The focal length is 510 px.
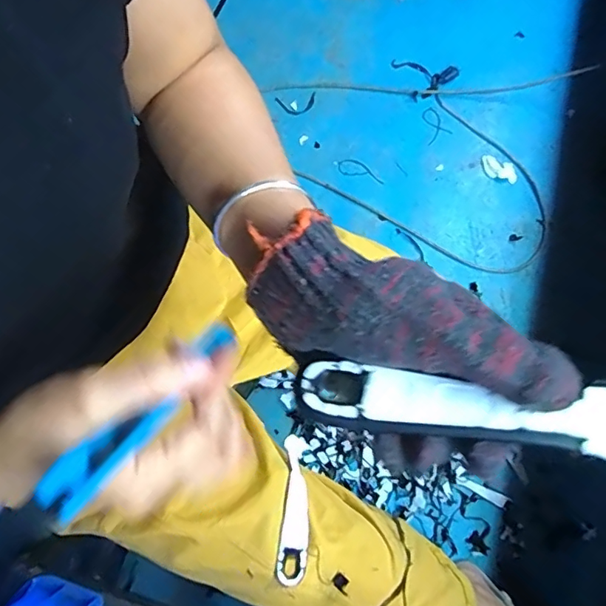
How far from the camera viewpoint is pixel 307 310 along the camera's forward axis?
0.237 m

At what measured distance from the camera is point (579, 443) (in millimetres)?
218

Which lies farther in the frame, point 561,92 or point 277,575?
point 561,92

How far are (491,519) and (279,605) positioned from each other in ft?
2.255

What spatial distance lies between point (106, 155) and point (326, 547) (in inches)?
15.12

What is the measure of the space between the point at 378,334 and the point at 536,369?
67mm

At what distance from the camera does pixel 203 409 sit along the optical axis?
24.3 cm

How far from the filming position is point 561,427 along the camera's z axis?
21.9cm

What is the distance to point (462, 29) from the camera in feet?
4.212

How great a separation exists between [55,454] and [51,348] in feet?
0.416

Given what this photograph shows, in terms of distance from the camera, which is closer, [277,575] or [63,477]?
[63,477]

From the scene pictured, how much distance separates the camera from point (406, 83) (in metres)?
1.230

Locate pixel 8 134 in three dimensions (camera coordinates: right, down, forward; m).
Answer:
(-0.118, -0.068, 0.203)

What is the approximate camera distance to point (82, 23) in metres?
0.212

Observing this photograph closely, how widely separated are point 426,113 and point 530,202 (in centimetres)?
32.1

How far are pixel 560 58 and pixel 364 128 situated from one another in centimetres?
51.6

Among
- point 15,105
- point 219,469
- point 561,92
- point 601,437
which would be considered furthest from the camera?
point 561,92

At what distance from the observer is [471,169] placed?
1182mm

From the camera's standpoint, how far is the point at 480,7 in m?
1.303

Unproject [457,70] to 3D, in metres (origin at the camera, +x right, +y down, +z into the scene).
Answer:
(0.369, -0.557, 1.213)

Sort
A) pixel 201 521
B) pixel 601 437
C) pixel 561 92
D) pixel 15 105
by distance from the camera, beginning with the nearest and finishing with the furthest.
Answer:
1. pixel 15 105
2. pixel 601 437
3. pixel 201 521
4. pixel 561 92

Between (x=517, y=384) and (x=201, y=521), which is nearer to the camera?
(x=517, y=384)

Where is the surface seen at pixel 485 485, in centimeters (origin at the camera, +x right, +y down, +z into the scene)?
(36.3, 36.3, 100.8)
